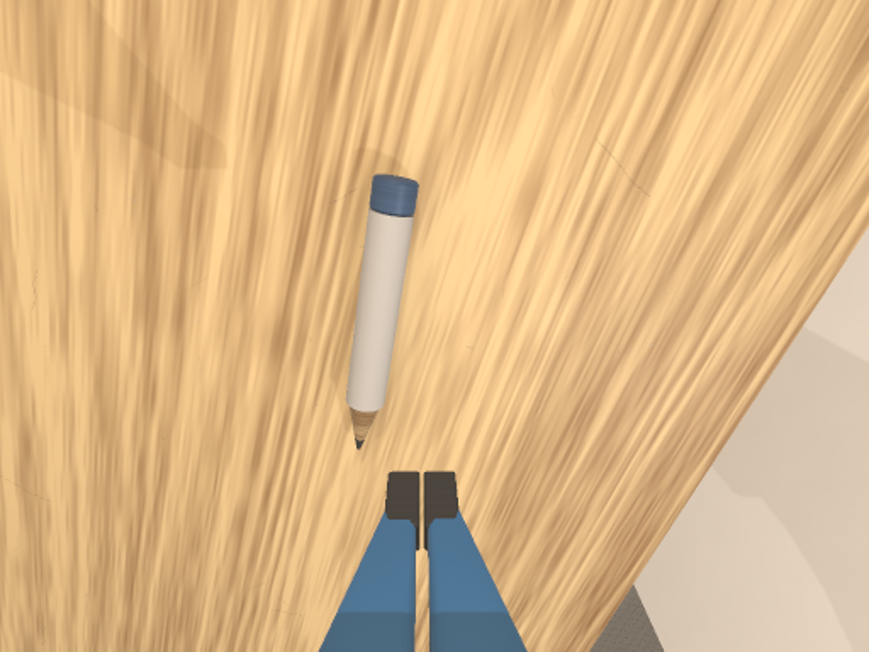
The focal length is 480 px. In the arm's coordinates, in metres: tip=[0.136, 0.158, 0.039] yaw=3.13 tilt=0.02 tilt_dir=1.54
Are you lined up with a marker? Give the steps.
Marker: at (379, 296)
Going straight down, the gripper lands at: (421, 312)
Error right in the image ≈ -0.017 m
Error up in the image ≈ 0.014 m
Image right, in the arm's axes = (cos(yaw), sin(yaw)) = (cos(3.13), sin(3.13)) = (-1.000, 0.012)
Image up, in the arm's axes = (-sin(yaw), cos(yaw)) = (-0.012, -1.000)
Move = error right × image right + error up × image up = -0.017 × (-1.000, 0.012) + 0.014 × (-0.012, -1.000) = (0.017, -0.014) m
Goal = tip + move = (0.136, 0.158) + (0.017, -0.014) = (0.153, 0.144) m
Length of the move = √(0.017² + (-0.014)²) = 0.022 m
Lined up (within 0.02 m)? 0.022 ≥ 0.02, so no
